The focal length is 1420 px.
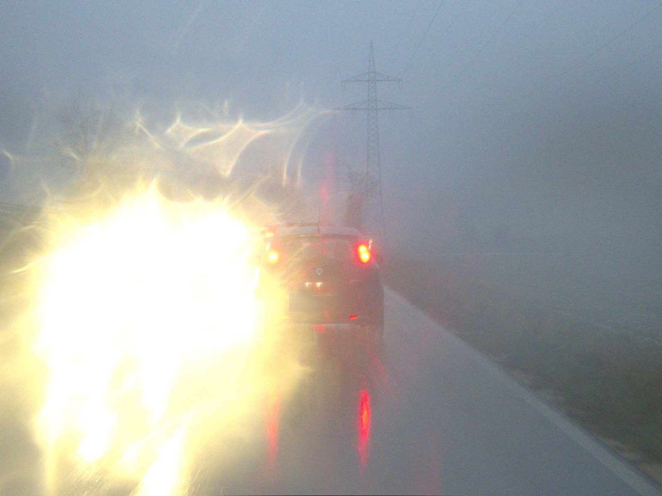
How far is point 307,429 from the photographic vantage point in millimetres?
17049

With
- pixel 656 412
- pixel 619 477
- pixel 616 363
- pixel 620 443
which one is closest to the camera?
pixel 619 477

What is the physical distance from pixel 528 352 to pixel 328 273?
3.30 metres

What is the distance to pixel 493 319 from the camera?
20643 mm

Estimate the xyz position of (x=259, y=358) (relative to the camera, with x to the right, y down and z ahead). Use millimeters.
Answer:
(-865, 1335, 17152)

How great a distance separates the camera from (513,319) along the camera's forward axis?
20277 mm

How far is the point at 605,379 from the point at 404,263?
4.15 m

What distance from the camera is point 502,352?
55.7ft

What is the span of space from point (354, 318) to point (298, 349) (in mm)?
772

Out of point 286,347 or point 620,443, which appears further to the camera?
point 286,347

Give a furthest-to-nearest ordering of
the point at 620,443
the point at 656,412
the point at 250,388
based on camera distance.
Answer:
1. the point at 250,388
2. the point at 656,412
3. the point at 620,443

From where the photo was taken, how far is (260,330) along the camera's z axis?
17.1 metres

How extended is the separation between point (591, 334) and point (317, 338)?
11.2ft

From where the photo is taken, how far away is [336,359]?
56.0 feet

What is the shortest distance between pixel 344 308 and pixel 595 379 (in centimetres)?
421

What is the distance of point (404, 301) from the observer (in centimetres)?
1709

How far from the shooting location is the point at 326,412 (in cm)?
1707

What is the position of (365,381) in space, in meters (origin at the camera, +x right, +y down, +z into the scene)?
(0.41, 1.60, 17.12)

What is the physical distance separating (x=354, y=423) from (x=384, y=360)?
2.89ft

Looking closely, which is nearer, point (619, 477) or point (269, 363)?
point (619, 477)

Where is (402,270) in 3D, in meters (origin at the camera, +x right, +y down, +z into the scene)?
(0.87, 0.27, 17.23)

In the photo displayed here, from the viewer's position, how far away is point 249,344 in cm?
1703

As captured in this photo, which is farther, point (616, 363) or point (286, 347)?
point (286, 347)
